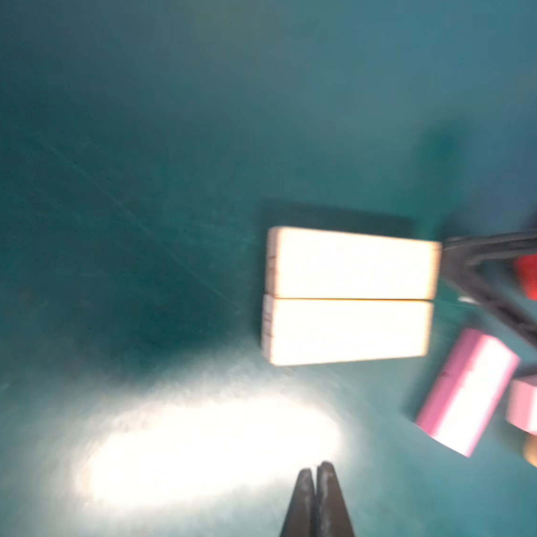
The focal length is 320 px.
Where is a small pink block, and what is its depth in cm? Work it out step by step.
Pixel: (474, 379)
Endpoints: (440, 442), (495, 338)
Apparent size = √((495 - 440)² + (442 - 338)²) = 118 px
Actual size ≈ 6.0 cm
Depth = focal length · actual size / apparent size = 320 · 6.0 / 118 = 16.3 cm
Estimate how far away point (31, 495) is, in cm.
11.2
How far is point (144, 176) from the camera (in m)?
0.110
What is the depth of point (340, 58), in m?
0.131
